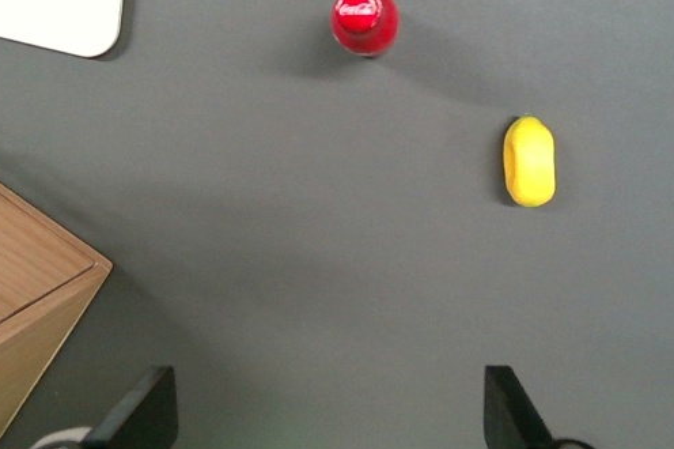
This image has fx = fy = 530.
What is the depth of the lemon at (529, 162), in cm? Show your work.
Real size ≈ 8.2 cm
Edges: (529, 116), (529, 206)
Size in the image = 206 − 116 = 90 px
Depth = focal length × real size ÷ size in the image = 530 × 8.2 ÷ 90 = 48.3 cm
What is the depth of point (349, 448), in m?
0.604
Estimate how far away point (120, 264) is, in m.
0.569
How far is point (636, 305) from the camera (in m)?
0.543
